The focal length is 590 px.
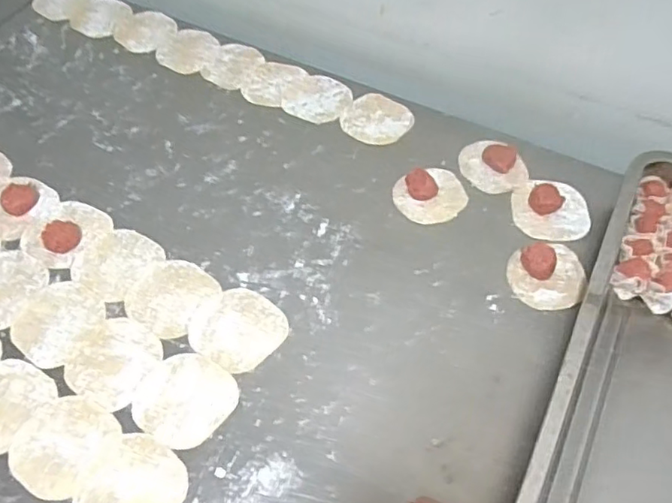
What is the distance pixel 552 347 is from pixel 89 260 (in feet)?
1.509

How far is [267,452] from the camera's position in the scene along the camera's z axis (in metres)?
0.495

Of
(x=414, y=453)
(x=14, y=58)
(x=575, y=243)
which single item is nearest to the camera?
(x=414, y=453)

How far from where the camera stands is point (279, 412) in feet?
1.684

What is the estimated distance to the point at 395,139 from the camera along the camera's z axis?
705mm

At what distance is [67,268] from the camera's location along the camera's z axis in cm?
59.2

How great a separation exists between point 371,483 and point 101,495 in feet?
0.717

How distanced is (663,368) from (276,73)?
21.58 inches

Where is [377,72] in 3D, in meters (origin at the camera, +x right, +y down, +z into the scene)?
(0.054, -0.231, 0.761)

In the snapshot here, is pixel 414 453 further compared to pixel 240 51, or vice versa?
pixel 240 51

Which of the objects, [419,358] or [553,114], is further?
[553,114]

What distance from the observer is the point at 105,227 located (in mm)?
619

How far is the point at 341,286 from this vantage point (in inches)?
23.06

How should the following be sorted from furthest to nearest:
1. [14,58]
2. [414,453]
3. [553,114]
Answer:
[14,58] > [553,114] > [414,453]

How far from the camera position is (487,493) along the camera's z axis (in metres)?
0.479

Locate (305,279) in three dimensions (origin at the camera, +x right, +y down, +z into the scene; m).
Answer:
(-0.030, 0.028, 0.590)

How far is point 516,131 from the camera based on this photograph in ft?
2.347

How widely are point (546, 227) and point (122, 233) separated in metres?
0.447

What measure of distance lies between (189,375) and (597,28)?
0.563 m

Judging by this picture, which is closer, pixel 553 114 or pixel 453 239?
pixel 453 239

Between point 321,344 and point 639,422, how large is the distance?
0.284 m

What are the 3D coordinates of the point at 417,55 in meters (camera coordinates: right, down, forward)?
(0.101, -0.243, 0.730)

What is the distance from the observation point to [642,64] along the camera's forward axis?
2.114ft
